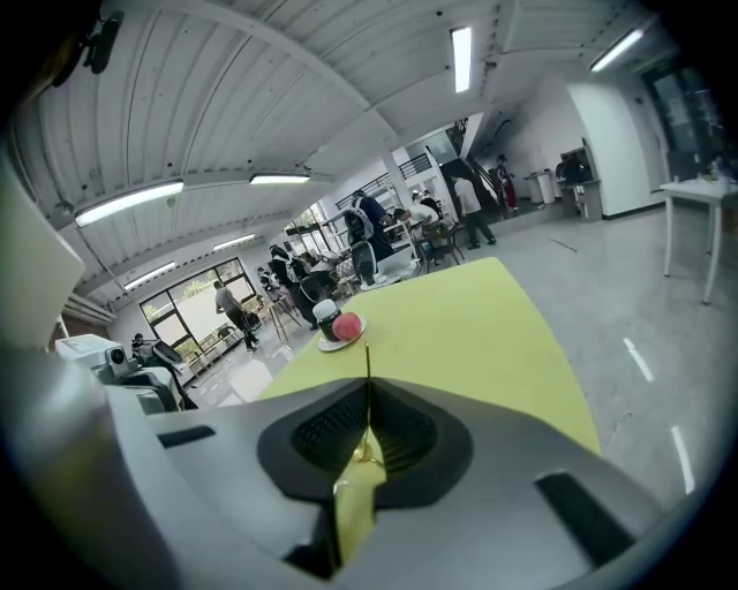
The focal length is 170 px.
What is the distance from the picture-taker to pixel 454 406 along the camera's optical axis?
0.208 ft

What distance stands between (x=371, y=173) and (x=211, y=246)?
14.027ft

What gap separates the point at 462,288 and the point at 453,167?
16.836 ft

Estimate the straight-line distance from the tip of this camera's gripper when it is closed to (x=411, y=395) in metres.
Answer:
0.040

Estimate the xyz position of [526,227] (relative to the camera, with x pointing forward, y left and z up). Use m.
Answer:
(2.382, -2.770, 1.127)

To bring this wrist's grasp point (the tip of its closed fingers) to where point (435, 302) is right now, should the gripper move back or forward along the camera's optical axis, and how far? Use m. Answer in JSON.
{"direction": "forward", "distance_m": 0.303}

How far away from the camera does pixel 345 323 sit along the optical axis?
399mm

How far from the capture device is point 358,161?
2.913m

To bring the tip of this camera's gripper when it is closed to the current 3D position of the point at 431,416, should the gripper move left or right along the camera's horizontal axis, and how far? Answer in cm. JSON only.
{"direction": "right", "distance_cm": 3.2}

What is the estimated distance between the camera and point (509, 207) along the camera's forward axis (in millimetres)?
2915

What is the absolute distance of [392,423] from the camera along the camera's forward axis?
0.079 meters

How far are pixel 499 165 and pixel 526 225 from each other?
147.8 centimetres

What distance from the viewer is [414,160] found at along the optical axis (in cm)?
437.5

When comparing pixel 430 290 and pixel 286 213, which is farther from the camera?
pixel 286 213

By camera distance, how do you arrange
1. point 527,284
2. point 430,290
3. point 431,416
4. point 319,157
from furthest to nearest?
point 319,157 → point 527,284 → point 430,290 → point 431,416

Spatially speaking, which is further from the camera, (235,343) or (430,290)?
(235,343)

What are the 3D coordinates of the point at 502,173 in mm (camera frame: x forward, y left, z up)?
(2673, -2715, 2431)

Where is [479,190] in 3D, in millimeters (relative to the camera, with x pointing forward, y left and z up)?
(3596, -2714, 2515)

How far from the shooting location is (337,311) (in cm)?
45.7

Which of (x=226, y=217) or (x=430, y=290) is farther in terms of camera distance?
(x=226, y=217)

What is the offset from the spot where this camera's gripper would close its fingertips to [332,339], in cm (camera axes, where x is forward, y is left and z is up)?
(34.1, 9.5, -7.7)

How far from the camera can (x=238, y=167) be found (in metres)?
1.563

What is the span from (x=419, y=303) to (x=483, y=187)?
16.032 ft

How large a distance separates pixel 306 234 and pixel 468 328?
4618mm

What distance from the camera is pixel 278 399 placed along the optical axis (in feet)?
0.227

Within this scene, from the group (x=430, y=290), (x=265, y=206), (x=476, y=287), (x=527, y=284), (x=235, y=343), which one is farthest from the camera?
(x=235, y=343)

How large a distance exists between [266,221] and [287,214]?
0.551 meters
